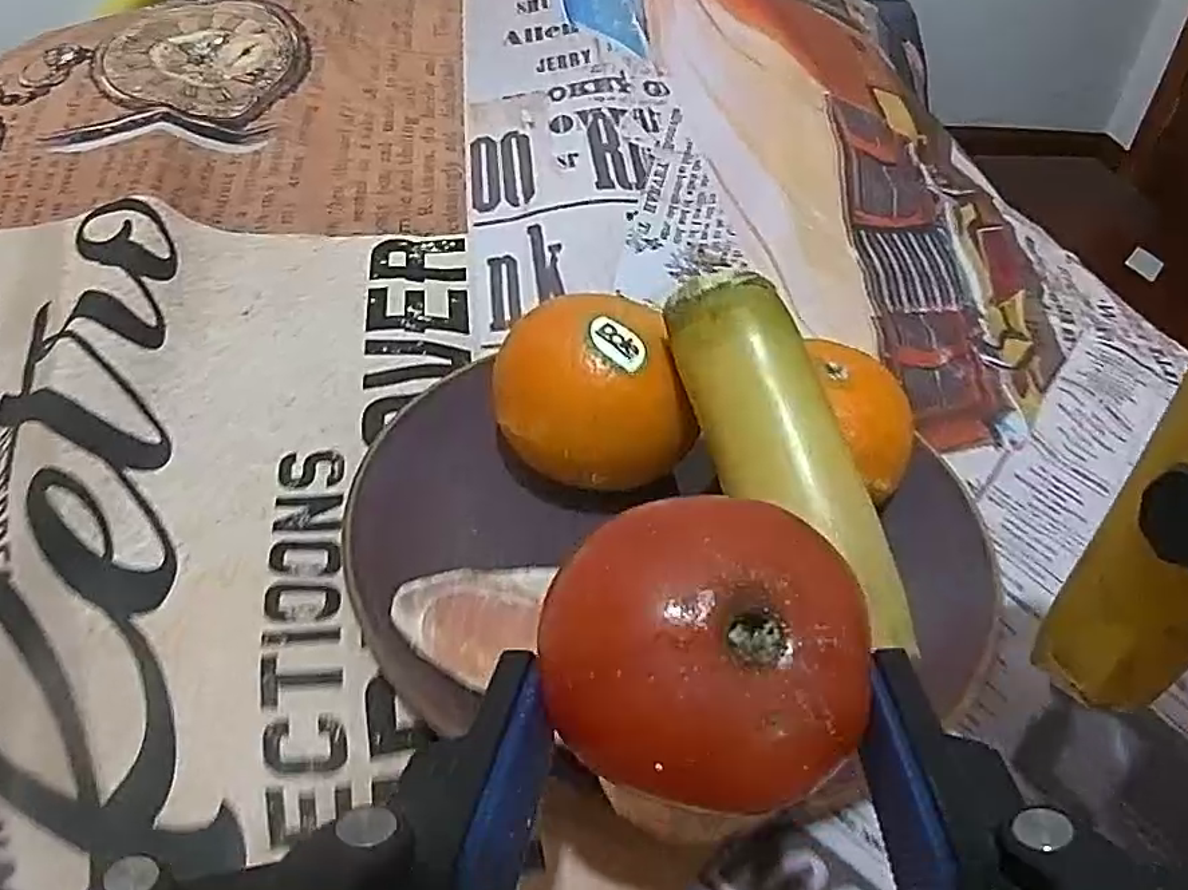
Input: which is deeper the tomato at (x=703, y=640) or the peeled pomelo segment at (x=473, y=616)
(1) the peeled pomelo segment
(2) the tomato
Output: (1)
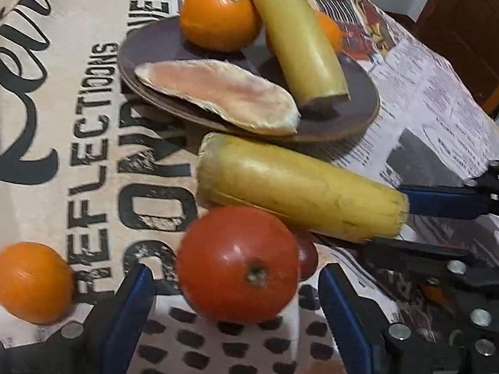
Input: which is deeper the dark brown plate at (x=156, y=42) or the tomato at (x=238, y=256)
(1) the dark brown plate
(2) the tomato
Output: (1)
